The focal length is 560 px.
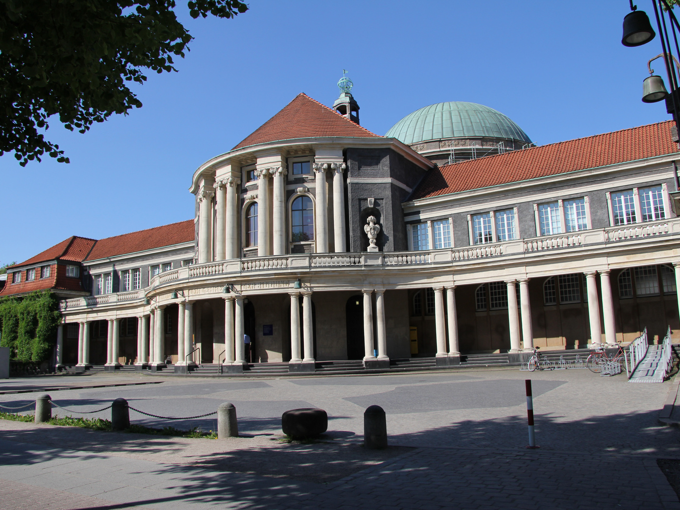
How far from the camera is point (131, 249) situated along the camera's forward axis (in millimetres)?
53070

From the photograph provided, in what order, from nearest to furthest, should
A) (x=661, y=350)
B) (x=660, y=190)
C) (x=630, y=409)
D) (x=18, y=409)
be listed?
1. (x=630, y=409)
2. (x=18, y=409)
3. (x=661, y=350)
4. (x=660, y=190)

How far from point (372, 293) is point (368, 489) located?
24595 mm

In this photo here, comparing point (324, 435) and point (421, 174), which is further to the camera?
point (421, 174)

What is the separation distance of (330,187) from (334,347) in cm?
995

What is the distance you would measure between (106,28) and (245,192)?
2866 centimetres

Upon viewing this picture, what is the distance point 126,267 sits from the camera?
52354mm

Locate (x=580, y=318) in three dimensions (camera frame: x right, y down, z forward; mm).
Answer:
(13559, 3585, 31220)

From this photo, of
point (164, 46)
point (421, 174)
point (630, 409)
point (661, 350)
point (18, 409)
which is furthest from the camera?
point (421, 174)

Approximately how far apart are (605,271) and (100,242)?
4979cm

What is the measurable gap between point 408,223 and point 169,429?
26.5m

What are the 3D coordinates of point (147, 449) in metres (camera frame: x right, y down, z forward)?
(-3.56, 3.58, 10.30)

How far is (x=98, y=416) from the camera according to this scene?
50.3 ft

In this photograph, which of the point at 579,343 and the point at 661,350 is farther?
the point at 579,343

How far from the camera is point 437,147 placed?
50.7 meters

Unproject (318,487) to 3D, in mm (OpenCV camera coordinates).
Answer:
(-278, 3013, 7207)

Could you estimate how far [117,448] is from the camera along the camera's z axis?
1052 centimetres

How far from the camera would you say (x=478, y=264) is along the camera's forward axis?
30359 mm

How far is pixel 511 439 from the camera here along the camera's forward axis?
385 inches

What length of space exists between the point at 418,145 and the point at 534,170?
717 inches

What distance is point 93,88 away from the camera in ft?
29.8

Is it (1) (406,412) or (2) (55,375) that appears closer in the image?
(1) (406,412)

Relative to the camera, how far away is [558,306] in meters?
31.8
